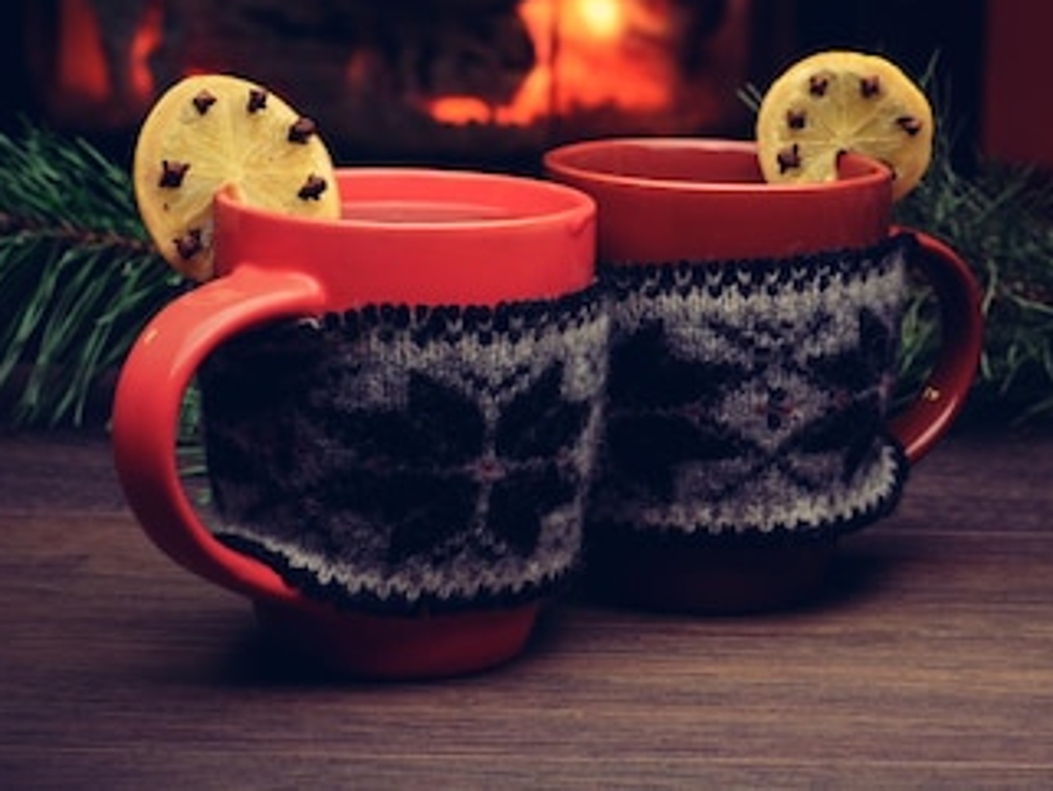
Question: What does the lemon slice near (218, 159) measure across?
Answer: 5 centimetres

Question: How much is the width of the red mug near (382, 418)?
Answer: 12 centimetres

